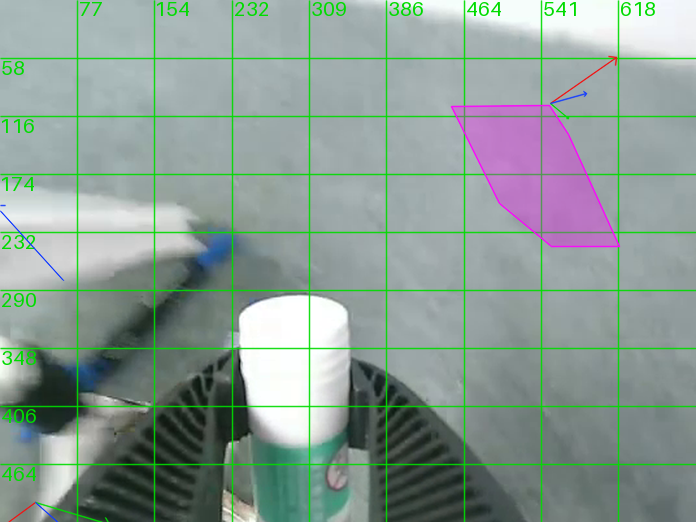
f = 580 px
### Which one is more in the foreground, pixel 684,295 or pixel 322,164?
Pixel 684,295

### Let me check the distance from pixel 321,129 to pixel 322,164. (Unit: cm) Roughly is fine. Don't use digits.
Three centimetres

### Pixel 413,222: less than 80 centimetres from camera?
Yep

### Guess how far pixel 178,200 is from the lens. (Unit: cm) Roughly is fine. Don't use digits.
Thirty-seven centimetres

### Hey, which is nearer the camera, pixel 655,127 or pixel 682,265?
Pixel 682,265

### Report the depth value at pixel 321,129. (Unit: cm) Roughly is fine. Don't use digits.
Thirty-eight centimetres

